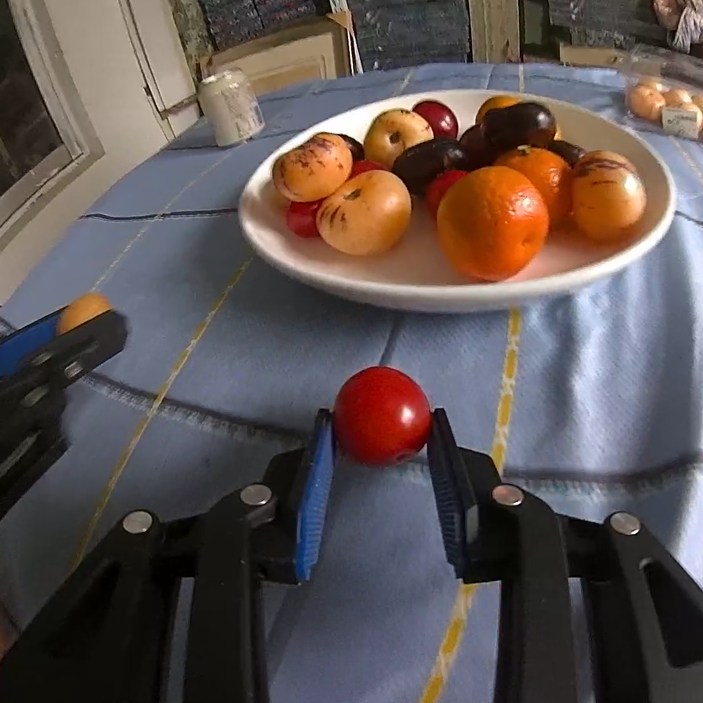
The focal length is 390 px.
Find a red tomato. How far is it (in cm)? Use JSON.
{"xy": [383, 424], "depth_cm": 10.7}
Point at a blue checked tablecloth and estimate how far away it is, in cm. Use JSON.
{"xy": [673, 389], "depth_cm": 12.3}
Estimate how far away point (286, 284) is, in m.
0.209
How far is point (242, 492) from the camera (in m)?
0.077
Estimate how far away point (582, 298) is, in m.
0.163
